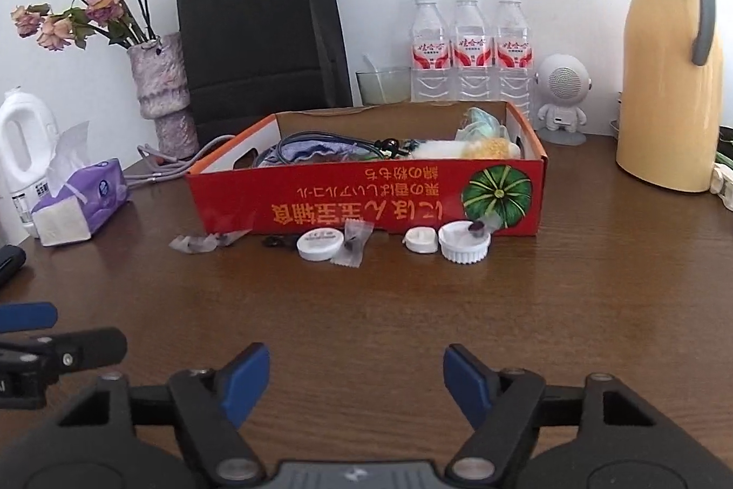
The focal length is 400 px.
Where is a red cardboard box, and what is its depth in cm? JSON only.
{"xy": [373, 202], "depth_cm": 34.0}
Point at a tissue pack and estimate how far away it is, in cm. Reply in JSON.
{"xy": [81, 205], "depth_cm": 42.7}
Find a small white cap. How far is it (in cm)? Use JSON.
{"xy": [421, 241], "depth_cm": 32.5}
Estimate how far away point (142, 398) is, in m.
0.078
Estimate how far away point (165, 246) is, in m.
0.401
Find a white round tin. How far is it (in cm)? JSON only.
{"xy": [321, 245], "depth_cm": 33.9}
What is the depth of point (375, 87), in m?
0.580
